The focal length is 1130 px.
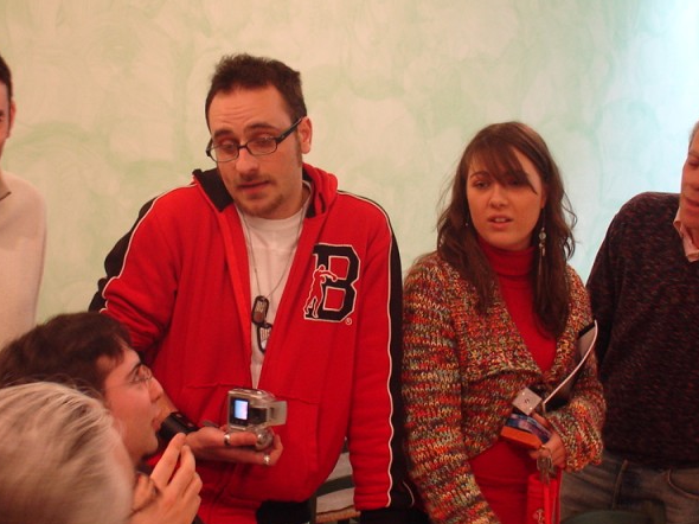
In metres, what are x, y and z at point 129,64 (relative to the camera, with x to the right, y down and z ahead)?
(-0.80, -0.72, 4.12)

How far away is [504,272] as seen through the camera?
2631 millimetres

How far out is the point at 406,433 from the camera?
2511 millimetres

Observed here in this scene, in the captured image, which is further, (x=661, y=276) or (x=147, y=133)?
(x=147, y=133)

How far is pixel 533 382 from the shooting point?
8.44 feet

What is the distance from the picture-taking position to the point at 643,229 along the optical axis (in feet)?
10.3

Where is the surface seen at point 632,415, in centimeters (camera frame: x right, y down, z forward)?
(75, 41, 301)

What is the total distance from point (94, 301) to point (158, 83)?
1.95 m

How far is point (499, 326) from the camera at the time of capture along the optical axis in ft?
8.34

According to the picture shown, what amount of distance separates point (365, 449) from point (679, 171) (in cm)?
473

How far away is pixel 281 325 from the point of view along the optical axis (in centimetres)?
243

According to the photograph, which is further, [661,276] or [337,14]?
[337,14]

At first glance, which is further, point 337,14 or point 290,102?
point 337,14

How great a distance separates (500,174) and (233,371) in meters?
0.74

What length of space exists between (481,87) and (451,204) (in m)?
2.96

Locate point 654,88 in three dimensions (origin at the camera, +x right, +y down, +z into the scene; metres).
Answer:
(1.71, -0.97, 6.47)

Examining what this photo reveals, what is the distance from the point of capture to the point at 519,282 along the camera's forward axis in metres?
2.64

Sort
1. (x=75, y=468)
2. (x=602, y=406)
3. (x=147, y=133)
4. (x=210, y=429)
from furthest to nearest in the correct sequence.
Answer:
1. (x=147, y=133)
2. (x=602, y=406)
3. (x=210, y=429)
4. (x=75, y=468)

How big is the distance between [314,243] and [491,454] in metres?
0.62

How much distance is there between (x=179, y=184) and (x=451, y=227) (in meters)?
1.87

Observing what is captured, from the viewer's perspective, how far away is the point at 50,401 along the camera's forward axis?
46.2 inches

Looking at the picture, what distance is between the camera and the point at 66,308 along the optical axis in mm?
4064

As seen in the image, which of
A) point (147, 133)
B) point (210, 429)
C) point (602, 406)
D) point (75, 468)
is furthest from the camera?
point (147, 133)
